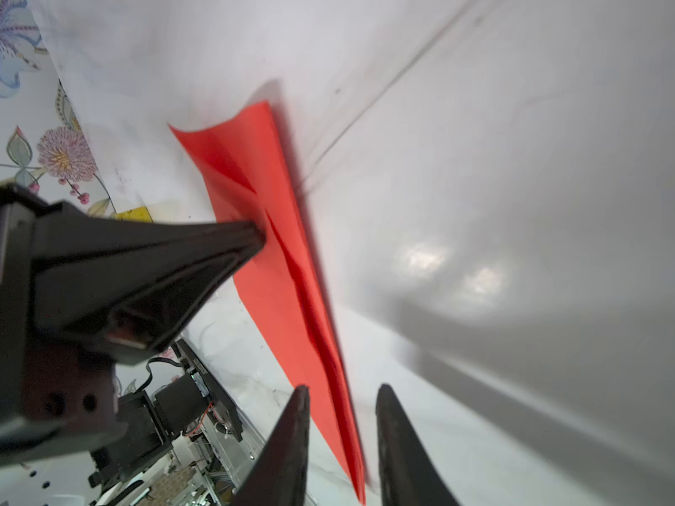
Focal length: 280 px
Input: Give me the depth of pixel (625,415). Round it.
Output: 6 cm.
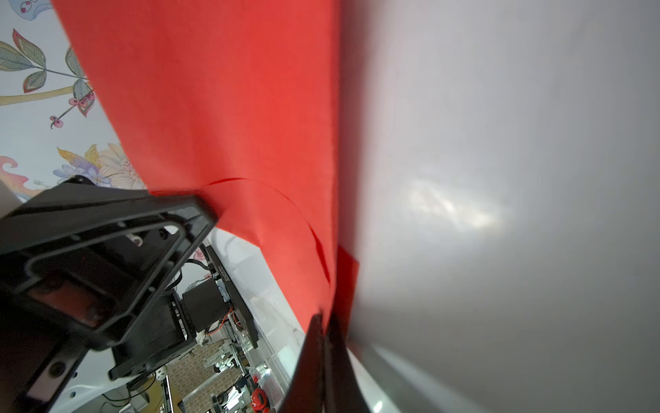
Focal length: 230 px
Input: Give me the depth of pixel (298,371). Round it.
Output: 7 cm.
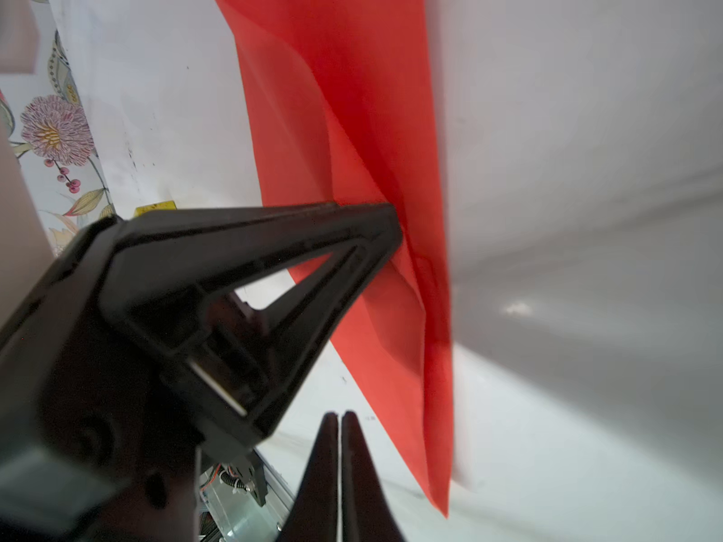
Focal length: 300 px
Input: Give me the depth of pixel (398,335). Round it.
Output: 12 cm.
